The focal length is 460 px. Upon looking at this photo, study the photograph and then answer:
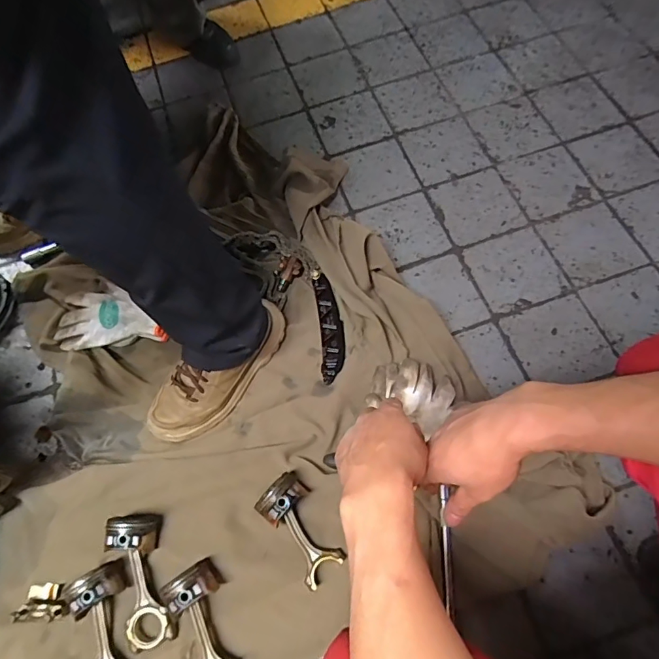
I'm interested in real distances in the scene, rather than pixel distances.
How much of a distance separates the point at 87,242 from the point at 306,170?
503 mm

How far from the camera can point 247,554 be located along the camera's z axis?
0.652 metres

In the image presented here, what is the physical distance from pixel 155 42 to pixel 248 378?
871mm

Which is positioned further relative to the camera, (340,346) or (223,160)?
(223,160)

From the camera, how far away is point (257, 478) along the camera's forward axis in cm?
69.7

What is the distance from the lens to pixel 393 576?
32.7cm

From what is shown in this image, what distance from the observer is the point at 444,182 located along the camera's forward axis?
35.17 inches

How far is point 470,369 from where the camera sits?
745mm

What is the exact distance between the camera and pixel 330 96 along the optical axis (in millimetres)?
982

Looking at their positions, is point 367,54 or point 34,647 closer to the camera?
point 34,647

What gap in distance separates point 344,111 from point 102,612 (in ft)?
3.213

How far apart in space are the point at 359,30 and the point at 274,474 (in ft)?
3.113

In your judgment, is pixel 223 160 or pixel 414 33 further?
pixel 414 33

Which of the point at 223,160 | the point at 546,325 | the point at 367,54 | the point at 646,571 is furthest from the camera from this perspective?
the point at 367,54

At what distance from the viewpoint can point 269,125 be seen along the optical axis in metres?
0.974

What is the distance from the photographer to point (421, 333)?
76.6 centimetres

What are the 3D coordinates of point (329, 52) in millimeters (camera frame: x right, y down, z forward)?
(1, -612, 1006)

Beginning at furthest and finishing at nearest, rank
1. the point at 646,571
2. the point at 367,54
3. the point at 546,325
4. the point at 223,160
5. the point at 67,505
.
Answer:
the point at 367,54
the point at 223,160
the point at 546,325
the point at 67,505
the point at 646,571

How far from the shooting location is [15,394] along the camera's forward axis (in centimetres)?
77.8

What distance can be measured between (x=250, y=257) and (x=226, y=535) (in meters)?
0.474

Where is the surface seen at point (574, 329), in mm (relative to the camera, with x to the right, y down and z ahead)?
(403, -1, 749)

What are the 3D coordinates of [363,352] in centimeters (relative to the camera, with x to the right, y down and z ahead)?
(5.7, 3.9, 75.7)

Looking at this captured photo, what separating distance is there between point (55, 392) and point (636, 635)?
922mm
